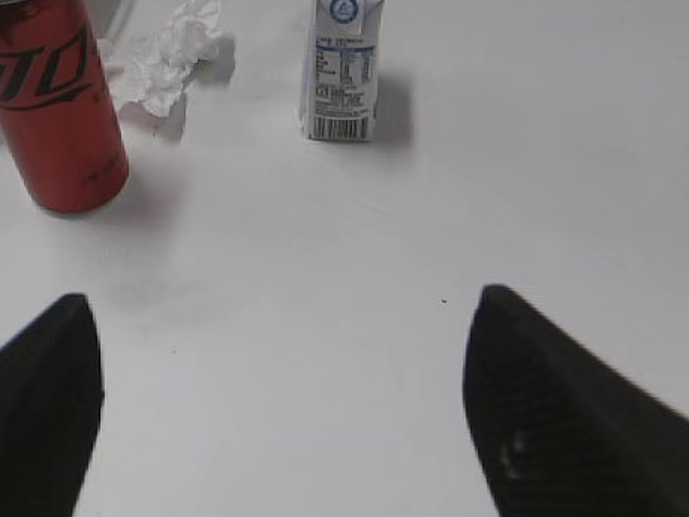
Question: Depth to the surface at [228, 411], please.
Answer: About 33.1 centimetres.

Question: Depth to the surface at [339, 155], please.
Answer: About 42.1 centimetres.

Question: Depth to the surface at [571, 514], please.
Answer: About 8.9 centimetres.

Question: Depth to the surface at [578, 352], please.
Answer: About 10.0 centimetres.

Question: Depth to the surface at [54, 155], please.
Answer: About 34.5 centimetres.

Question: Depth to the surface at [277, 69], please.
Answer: About 45.8 centimetres.

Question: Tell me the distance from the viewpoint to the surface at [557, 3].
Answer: Somewhere near 51.3 centimetres.

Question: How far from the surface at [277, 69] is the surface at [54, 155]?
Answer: Looks like 16.5 centimetres.

